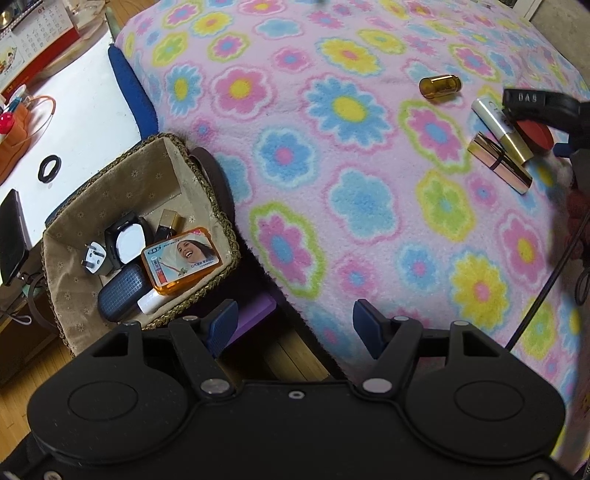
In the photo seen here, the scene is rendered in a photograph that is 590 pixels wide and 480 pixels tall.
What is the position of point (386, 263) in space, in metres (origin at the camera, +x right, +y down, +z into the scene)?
(0.063, 0.016, 0.187)

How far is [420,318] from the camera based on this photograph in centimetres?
17.7

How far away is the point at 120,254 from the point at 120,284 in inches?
1.87

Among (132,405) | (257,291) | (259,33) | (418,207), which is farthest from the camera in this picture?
(257,291)

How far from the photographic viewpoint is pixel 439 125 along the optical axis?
209 millimetres

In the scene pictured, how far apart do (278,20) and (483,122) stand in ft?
0.838

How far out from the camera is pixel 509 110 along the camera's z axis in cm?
18.1

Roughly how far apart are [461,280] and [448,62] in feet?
0.850

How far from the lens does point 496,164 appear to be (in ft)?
0.626

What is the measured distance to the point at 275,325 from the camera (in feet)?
1.111

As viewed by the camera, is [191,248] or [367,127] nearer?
[367,127]

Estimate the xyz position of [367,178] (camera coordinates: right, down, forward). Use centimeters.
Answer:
(5.2, -4.6, 19.7)

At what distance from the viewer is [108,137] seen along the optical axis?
0.995ft

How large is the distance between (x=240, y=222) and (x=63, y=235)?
0.816ft

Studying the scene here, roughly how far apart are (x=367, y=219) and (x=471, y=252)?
8.8 cm

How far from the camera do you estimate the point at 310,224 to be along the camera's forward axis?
201 millimetres

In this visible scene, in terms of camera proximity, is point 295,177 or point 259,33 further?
point 259,33

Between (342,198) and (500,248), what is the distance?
0.139 meters

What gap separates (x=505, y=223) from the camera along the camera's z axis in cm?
18.5

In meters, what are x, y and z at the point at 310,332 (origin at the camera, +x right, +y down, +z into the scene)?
(0.011, 0.080, 0.231)

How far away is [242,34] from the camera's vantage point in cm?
24.1

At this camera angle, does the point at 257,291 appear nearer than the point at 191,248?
No

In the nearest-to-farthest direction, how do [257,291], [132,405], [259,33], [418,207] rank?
[132,405] < [418,207] < [259,33] < [257,291]
